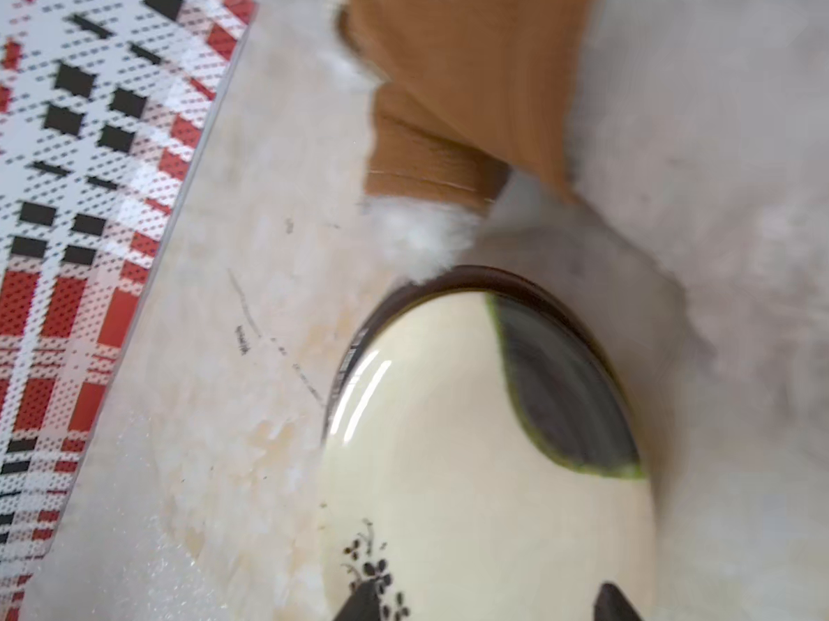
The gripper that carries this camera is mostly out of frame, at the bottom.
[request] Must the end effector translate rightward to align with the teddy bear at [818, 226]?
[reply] Yes
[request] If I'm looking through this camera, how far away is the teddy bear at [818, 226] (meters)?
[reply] 0.081m
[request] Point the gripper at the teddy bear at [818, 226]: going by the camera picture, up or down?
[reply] Up
